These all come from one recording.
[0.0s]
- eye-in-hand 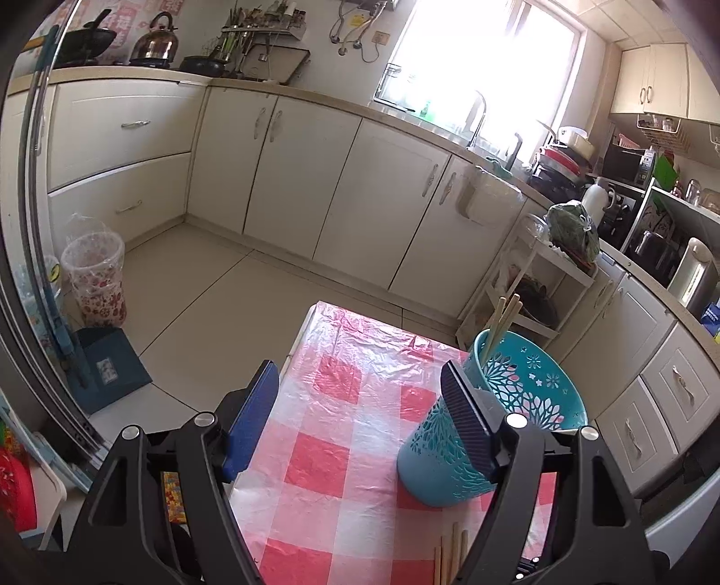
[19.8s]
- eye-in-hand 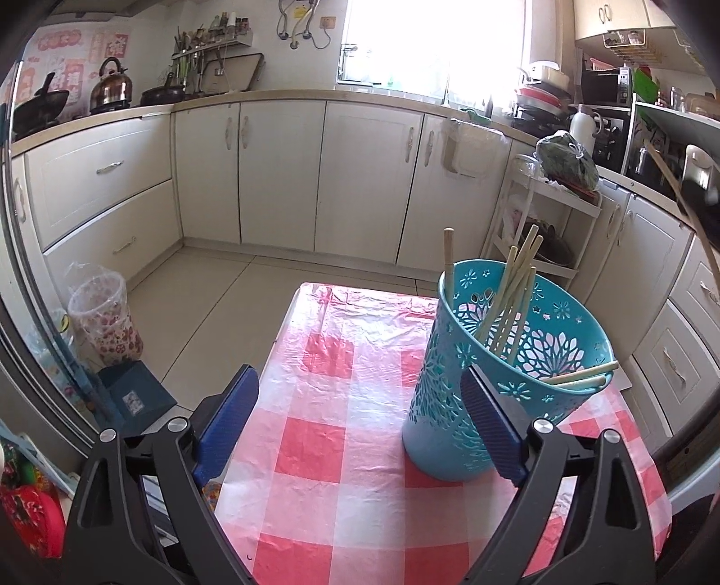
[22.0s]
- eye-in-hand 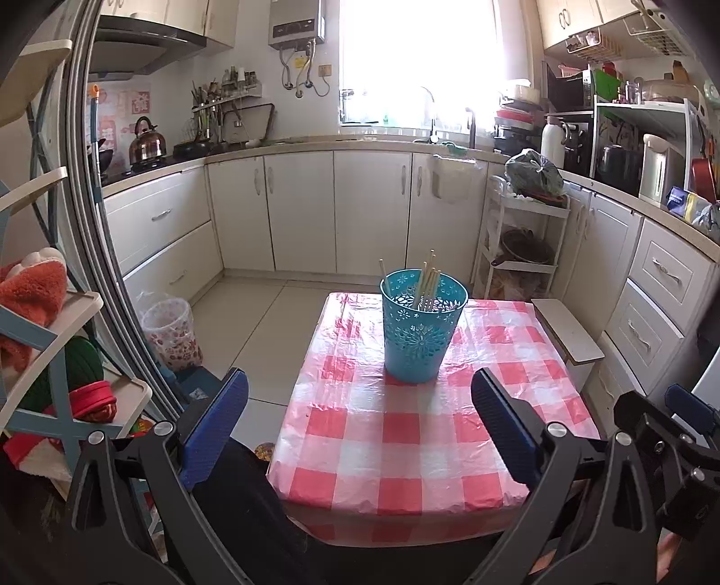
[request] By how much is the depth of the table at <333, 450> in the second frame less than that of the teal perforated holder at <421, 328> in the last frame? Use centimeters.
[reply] 16.4 cm
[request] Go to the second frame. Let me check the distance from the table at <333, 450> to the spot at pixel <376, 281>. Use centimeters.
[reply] 104.9 cm
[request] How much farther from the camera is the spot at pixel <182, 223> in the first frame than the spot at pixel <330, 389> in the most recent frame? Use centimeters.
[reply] 80.6 cm
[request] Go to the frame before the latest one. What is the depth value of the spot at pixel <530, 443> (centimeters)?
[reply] 6.2 cm
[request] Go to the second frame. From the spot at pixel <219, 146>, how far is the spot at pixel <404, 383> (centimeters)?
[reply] 119.8 cm
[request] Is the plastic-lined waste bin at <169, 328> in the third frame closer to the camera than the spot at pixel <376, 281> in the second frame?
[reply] Yes
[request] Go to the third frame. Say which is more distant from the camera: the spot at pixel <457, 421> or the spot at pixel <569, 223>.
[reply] The spot at pixel <569, 223>
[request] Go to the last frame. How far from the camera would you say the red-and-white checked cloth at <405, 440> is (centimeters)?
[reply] 35.1 cm
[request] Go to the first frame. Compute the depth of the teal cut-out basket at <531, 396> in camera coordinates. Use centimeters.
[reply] 22.8 cm
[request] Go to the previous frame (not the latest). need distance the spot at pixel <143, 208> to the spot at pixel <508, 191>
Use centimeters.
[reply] 154.0 cm
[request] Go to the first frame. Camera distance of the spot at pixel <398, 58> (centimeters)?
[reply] 118.1 cm
